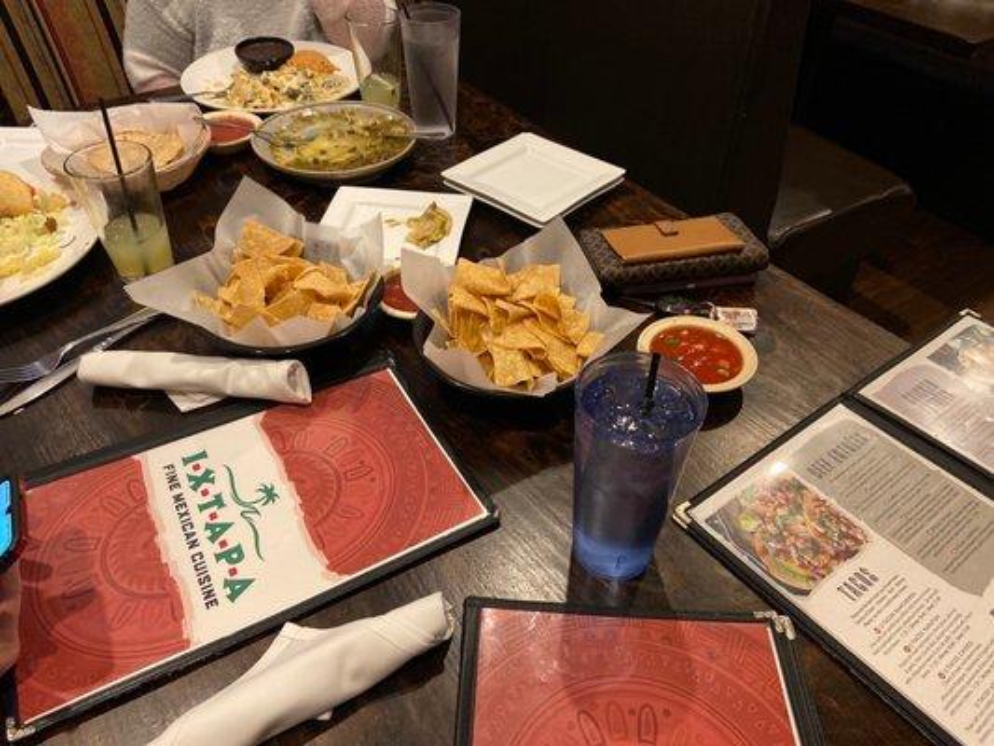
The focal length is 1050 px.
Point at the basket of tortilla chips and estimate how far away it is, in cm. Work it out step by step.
Position in the image: (273, 278)
Opposite edges: (125, 288), (379, 273)
Span in pixels = sqrt((379 - 125)^2 + (288 - 273)^2) = 254 px
Actual span: about 24.2 cm
Distance = focal length * actual span / span in pixels = 1050 * 24.2 / 254 = 100.0 cm
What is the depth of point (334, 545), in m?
0.83
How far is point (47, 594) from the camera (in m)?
0.80
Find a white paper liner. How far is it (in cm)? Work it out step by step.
Position in the image: (219, 267)
Opposite edges: (127, 293), (381, 247)
Span in pixels = sqrt((381 - 127)^2 + (293 - 247)^2) = 258 px
Actual span: about 25.4 cm
Distance = focal length * actual span / span in pixels = 1050 * 25.4 / 258 = 103.4 cm
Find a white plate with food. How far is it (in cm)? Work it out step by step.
Position in the image: (275, 84)
Opposite edges: (179, 84), (355, 73)
Span in pixels = sqrt((355 - 179)^2 + (84 - 73)^2) = 176 px
Actual span: about 24.8 cm
Distance = focal length * actual span / span in pixels = 1050 * 24.8 / 176 = 148.0 cm
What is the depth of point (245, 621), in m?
0.78
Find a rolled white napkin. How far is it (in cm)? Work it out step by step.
Position in the image: (198, 377)
Opposite edges: (81, 368), (310, 385)
Span in pixels = sqrt((310 - 81)^2 + (385 - 368)^2) = 230 px
Actual span: about 20.7 cm
Distance = focal length * actual span / span in pixels = 1050 * 20.7 / 230 = 94.5 cm
